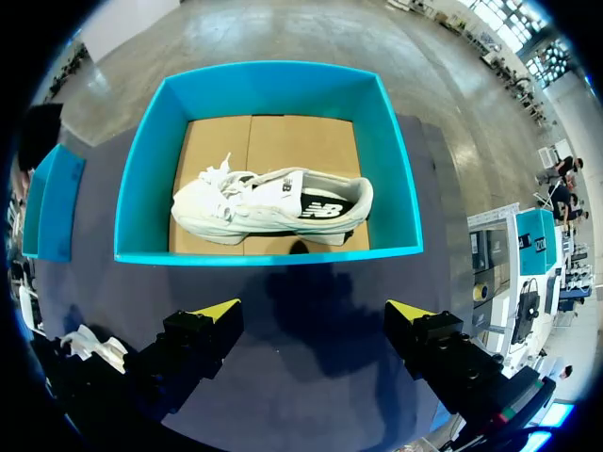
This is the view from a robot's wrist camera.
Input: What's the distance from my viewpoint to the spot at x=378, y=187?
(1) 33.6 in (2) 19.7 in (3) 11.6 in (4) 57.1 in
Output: 3
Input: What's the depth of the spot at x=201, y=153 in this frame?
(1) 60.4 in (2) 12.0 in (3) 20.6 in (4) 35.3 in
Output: 2
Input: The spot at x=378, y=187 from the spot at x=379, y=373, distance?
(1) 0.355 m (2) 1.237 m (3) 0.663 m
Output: 1
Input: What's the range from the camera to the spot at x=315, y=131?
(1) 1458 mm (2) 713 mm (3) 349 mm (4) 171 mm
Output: 3
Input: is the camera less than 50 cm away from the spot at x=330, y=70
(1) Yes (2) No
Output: 1
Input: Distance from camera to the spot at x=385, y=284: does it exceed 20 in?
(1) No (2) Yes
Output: 1
